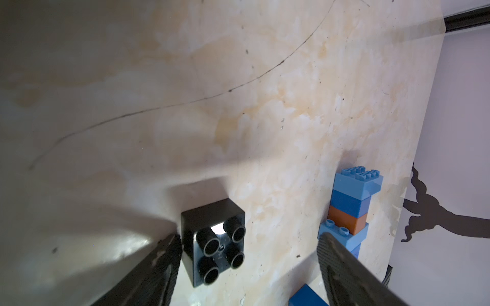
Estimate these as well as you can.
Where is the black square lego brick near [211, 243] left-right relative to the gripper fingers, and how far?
left by 1.8 cm
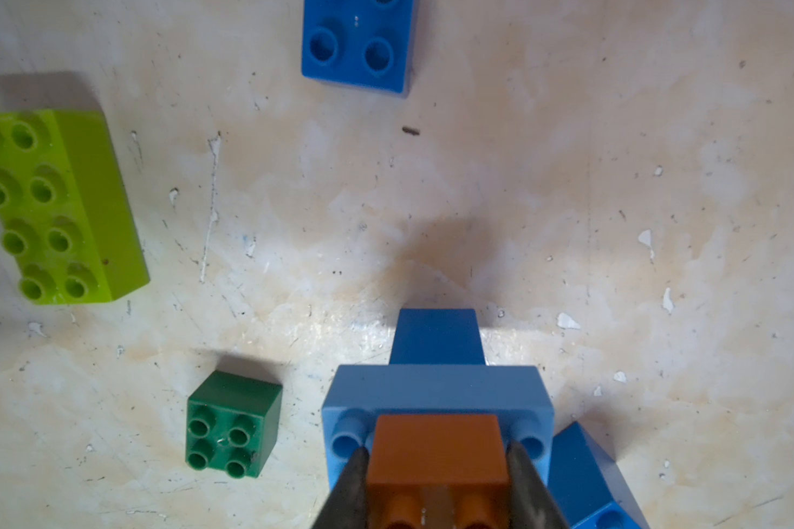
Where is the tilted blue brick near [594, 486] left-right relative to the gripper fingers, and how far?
right by 6.1 cm
